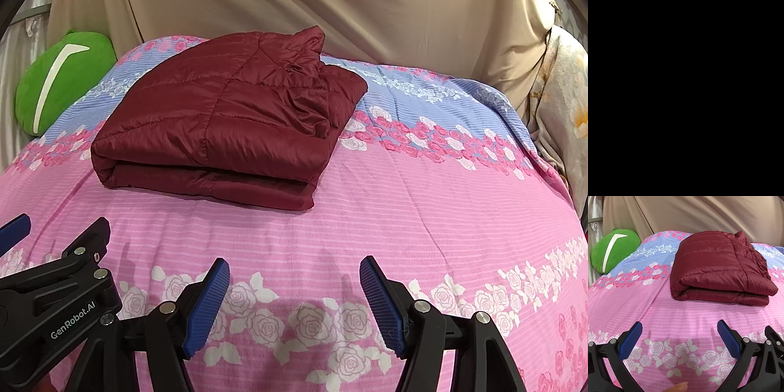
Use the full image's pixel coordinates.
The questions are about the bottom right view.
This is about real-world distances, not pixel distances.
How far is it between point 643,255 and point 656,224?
0.25 m

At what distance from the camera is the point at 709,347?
0.397 feet

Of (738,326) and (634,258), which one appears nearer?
(738,326)

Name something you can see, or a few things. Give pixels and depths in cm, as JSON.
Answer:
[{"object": "green plush cushion", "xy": [614, 250], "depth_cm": 39.3}, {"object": "dark red quilted jacket", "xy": [717, 268], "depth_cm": 15.7}]

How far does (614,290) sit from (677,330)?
0.891 ft

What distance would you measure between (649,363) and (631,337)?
0.225 feet

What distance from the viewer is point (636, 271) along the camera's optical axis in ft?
1.11

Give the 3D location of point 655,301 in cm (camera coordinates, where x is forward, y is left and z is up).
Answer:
(20.0, 6.8, -1.7)

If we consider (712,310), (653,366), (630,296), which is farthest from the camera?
(630,296)

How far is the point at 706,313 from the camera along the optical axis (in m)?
0.17

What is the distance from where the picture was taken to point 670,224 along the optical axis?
0.46m

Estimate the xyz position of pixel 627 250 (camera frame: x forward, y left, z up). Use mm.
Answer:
(449, 360, 276)

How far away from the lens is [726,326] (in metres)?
0.10

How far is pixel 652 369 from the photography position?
97 mm

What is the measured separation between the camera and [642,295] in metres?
0.22

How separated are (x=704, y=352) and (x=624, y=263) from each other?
551 millimetres

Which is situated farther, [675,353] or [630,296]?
[630,296]

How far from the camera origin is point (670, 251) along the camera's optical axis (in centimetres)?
43.4
